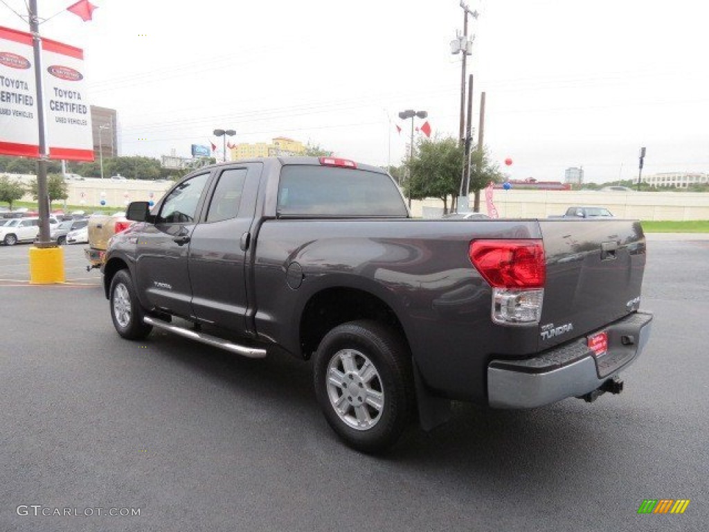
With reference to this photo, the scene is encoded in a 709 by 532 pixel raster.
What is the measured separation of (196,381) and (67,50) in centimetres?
915

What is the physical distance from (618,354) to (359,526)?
193 centimetres

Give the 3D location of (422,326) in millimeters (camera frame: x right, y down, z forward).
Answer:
(374, 332, 2855)

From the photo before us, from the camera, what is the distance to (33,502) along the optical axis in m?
2.72

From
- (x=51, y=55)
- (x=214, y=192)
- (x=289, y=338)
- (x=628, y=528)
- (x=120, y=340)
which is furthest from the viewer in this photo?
(x=51, y=55)

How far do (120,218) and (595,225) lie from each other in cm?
886

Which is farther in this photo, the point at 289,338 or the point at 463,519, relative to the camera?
the point at 289,338

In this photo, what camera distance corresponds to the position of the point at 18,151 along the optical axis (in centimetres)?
998

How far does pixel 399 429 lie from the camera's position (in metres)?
3.07

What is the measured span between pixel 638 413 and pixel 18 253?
23795mm

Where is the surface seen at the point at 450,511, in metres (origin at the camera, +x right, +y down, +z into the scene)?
(0.49, 1.26, 2.68)

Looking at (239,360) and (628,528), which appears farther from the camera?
(239,360)

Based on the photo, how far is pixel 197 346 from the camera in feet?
19.1

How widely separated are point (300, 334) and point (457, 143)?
3076cm

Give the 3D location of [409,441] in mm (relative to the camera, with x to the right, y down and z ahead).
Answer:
(367, 1169, 3471)

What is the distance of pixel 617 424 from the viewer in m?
3.73

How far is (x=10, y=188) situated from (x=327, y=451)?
63436 mm

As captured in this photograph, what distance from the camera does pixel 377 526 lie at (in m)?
2.55

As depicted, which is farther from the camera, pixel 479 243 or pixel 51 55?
pixel 51 55

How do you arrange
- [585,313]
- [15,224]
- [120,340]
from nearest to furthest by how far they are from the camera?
[585,313], [120,340], [15,224]

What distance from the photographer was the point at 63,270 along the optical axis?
35.1 ft

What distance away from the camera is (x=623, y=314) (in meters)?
3.50

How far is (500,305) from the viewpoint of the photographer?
2561 millimetres
